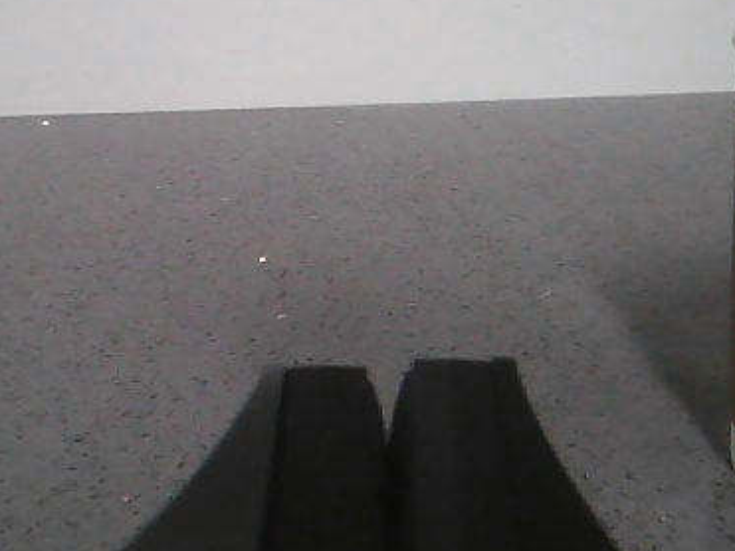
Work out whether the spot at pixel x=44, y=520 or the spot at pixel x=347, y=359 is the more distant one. spot at pixel x=347, y=359
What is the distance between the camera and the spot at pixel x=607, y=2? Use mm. 624
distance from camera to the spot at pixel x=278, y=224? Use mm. 464
